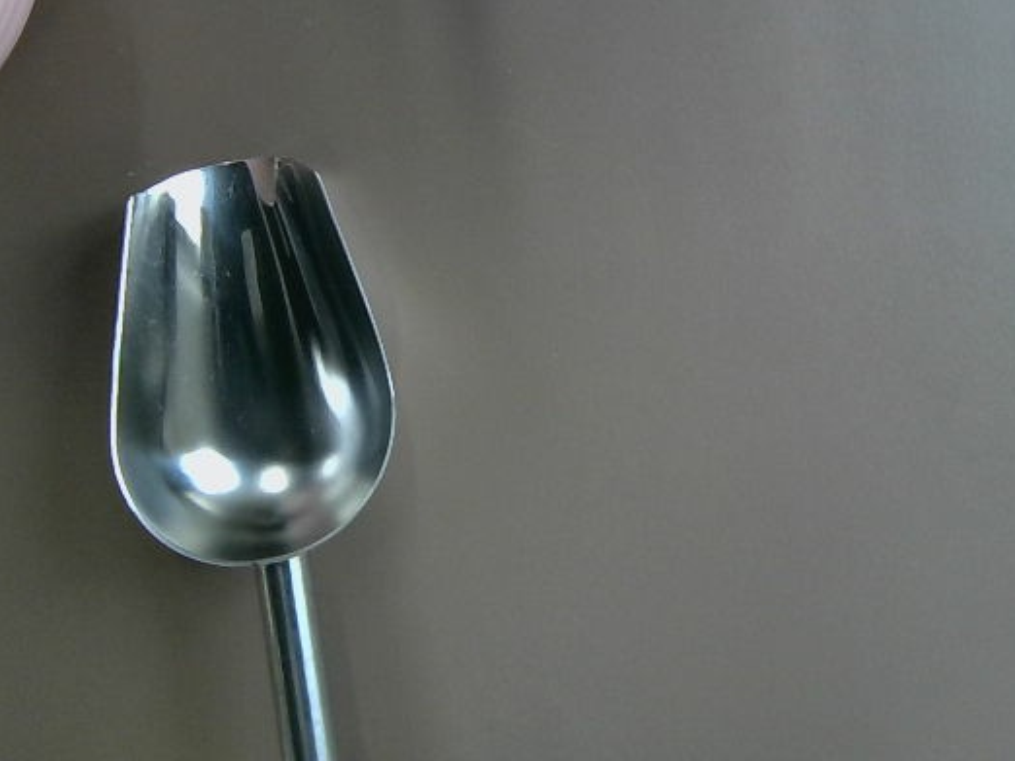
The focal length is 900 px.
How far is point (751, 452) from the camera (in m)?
0.364
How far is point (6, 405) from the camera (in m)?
0.341
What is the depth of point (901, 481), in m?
0.369
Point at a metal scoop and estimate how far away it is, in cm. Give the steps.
Pixel: (251, 382)
Edges: (112, 453), (384, 462)
Size in the image = √((384 − 112)² + (462 − 453)²) = 272 px
Physical size ≈ 9.2 cm
Depth = focal length × physical size / size in the image = 900 × 9.2 / 272 = 30.4 cm
